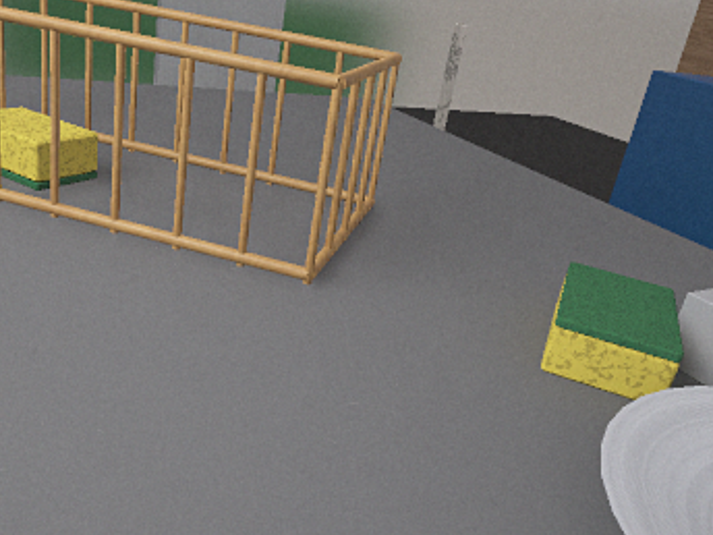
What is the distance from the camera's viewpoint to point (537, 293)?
503 mm

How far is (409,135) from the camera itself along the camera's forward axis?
92.4 centimetres

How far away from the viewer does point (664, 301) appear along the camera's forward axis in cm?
43.3

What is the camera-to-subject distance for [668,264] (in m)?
0.614

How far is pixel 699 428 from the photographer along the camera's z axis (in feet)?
1.132

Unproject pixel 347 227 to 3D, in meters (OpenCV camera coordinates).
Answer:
(-0.008, -0.030, 0.528)

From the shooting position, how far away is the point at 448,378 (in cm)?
37.3

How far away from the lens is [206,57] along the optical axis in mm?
412

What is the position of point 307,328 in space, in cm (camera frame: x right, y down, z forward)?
(-2.8, 3.4, 39.6)

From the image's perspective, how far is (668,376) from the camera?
374 millimetres
